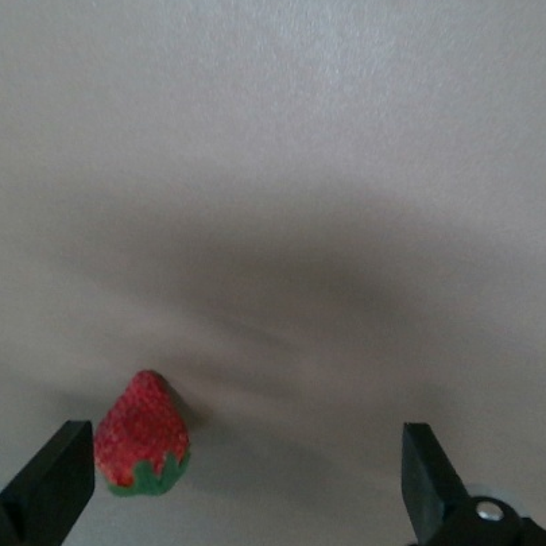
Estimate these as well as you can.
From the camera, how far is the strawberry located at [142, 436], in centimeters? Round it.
17 cm.
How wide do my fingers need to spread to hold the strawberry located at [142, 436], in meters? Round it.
0.03 m.
